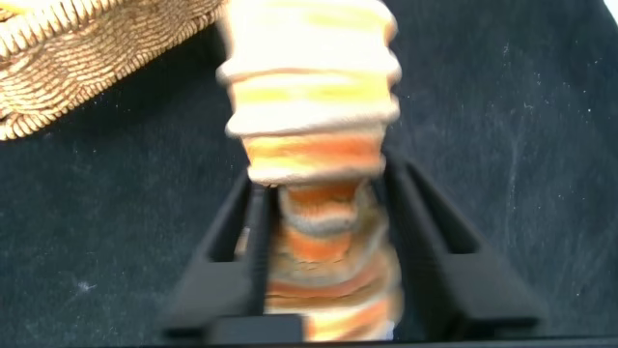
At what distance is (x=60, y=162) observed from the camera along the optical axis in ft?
0.507

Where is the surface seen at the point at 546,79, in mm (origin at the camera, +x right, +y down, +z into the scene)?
(240, -92, 305)

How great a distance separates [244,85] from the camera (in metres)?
0.092

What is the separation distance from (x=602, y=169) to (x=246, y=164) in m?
0.373

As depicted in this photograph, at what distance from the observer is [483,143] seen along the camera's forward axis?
0.872 feet

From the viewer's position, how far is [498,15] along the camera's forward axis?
28.8cm

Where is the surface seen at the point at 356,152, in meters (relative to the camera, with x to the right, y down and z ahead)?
(0.016, -0.006, 0.093)

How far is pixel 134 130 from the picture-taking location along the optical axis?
16.8cm

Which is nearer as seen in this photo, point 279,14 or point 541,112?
point 279,14

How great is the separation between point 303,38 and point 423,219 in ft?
0.202

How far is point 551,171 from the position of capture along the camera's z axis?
29.5 centimetres

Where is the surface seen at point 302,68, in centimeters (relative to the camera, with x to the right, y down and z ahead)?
(0.0, -2.9, 8.6)

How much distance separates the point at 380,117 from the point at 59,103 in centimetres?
15.0

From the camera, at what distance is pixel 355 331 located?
0.112 meters

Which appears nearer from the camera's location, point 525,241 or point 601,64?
point 525,241

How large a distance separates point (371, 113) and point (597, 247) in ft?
1.188

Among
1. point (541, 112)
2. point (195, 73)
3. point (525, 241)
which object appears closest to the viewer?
point (195, 73)

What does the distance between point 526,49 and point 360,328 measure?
0.322 m

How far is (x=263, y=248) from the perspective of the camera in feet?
0.283

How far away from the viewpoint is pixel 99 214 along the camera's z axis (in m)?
0.158

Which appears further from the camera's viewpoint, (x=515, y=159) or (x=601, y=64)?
(x=601, y=64)

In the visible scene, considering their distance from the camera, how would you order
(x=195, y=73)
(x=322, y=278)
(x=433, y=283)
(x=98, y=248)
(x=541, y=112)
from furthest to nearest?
(x=541, y=112) > (x=195, y=73) > (x=98, y=248) > (x=322, y=278) > (x=433, y=283)

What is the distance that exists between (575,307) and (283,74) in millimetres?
363
